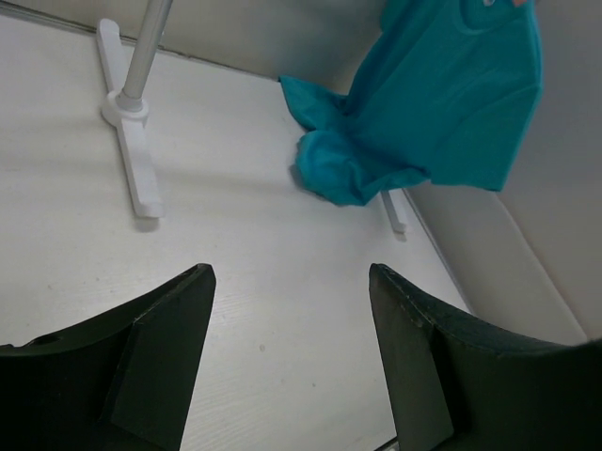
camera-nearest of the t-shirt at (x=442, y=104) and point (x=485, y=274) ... the t-shirt at (x=442, y=104)
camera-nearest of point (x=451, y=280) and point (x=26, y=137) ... point (x=26, y=137)
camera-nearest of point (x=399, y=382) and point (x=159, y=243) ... point (x=399, y=382)
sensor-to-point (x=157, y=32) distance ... 426 millimetres
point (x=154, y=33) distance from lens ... 426 millimetres
